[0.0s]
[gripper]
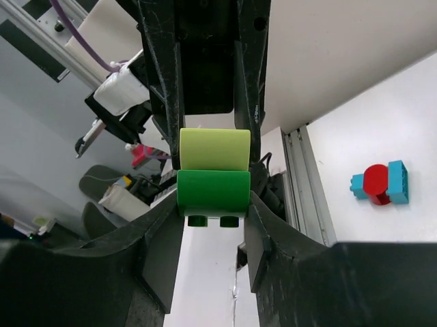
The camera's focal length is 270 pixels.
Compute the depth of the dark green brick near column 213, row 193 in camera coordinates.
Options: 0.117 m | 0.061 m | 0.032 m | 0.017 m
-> 0.117 m
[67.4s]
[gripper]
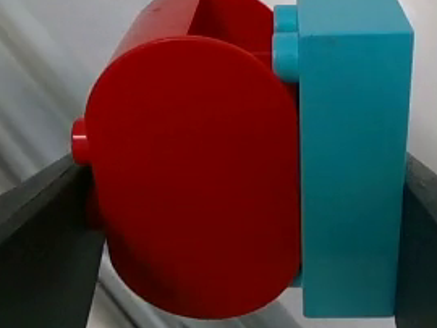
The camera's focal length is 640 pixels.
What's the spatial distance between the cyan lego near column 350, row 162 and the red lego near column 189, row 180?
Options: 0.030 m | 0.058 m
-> 0.030 m
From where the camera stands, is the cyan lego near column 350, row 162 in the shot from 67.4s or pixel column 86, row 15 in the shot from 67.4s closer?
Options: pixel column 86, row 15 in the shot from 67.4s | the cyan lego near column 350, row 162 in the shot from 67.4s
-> the cyan lego near column 350, row 162 in the shot from 67.4s
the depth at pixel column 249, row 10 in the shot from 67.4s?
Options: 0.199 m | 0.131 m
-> 0.131 m
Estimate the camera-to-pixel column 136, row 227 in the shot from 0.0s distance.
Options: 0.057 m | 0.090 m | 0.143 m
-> 0.090 m
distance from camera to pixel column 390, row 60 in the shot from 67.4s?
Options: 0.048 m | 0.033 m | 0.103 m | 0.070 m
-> 0.103 m
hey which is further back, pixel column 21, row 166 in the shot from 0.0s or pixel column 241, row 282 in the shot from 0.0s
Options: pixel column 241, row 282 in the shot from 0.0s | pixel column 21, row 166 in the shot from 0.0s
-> pixel column 21, row 166 in the shot from 0.0s
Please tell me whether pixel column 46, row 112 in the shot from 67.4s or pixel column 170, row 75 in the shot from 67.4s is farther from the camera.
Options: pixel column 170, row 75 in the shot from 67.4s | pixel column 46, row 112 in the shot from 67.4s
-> pixel column 46, row 112 in the shot from 67.4s
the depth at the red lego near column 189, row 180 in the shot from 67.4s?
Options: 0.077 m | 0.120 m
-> 0.120 m
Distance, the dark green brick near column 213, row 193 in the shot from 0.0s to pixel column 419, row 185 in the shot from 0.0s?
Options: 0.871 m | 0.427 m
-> 0.427 m
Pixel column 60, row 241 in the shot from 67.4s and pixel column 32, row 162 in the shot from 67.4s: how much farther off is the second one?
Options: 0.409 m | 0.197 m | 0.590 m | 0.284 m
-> 0.197 m
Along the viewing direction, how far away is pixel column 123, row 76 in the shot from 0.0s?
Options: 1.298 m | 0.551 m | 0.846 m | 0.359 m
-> 0.359 m
